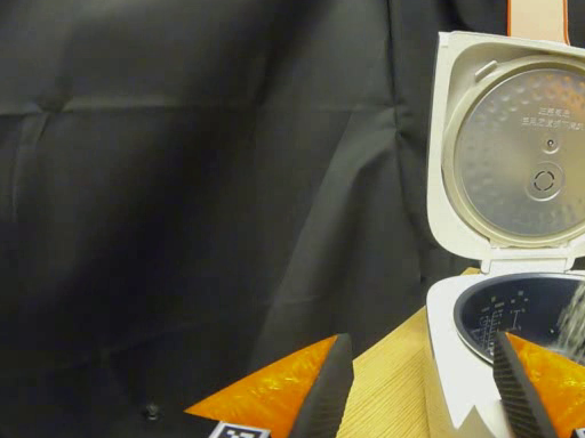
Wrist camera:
- What distance is the cooker at pixel (569, 337) from the camera at in cm?
= 28.6
- Say the depth of the surface at (182, 116). In cm, please.
= 51.4
- I need the actual distance from the surface at (189, 235) to the surface at (365, 140), not the on-screen one. In cm, please.
= 37.5
- Which of the surface at (555, 376) and the surface at (189, 235) is the camera farther from?
= surface at (189, 235)
- what depth is the surface at (488, 106) at
In cm, please.
= 26.6
- distance from camera to the surface at (206, 272) in cm?
= 58.1
